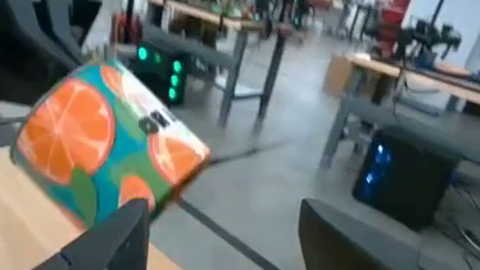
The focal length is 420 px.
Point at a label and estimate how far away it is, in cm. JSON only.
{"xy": [105, 152], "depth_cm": 15.1}
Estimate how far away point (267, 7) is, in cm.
390.5
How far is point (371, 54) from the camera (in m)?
2.797
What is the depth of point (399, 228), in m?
2.510
